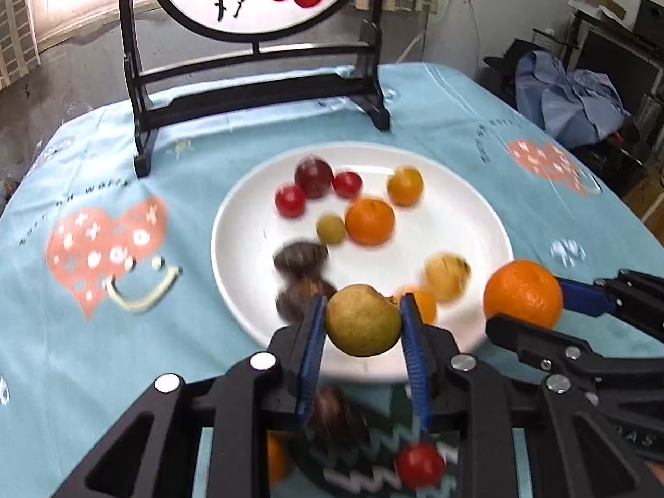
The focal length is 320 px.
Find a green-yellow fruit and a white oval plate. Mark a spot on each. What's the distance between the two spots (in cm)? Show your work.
Green-yellow fruit: at (362, 323), depth ≈ 10.3 cm
White oval plate: at (452, 217), depth ≈ 31.8 cm
Gap in the image plane ≈ 10.0 cm
Depth gap = 31.8 − 10.3 = 21.5 cm
Total distance = √(gap in the image plane² + depth gap²) = √(10.0² + 21.5²) = 23.7 cm
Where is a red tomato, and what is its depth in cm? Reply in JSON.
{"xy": [420, 466], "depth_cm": 14.4}
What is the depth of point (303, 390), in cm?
7.1
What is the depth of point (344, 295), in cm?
11.1
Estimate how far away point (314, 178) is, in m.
0.300
